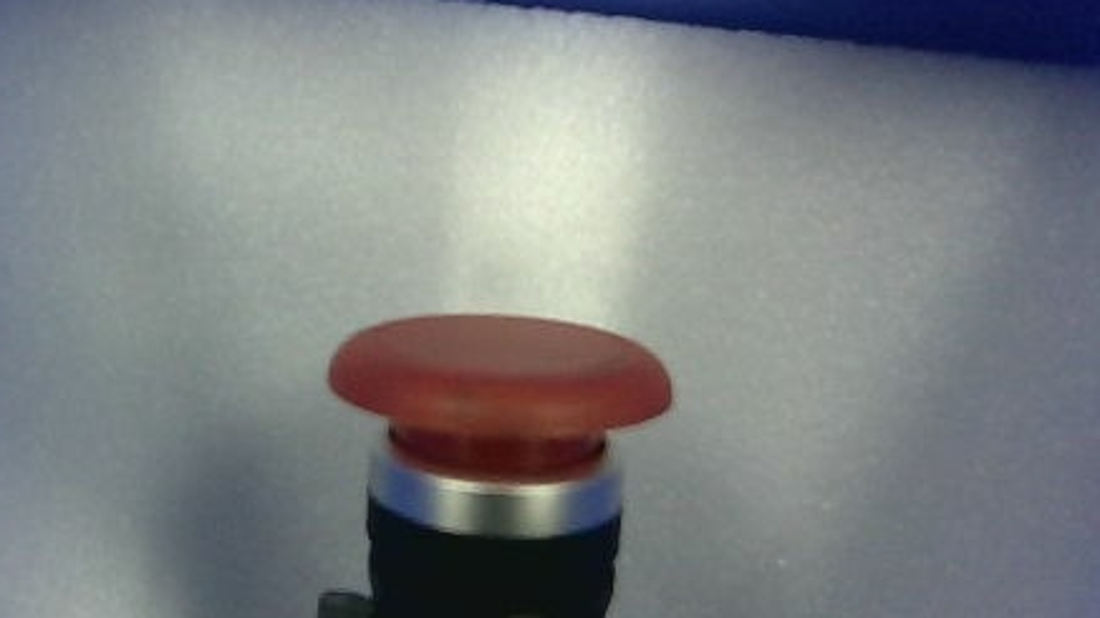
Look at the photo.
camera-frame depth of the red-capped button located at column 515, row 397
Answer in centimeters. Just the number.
13.0
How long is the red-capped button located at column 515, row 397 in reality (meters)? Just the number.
0.038
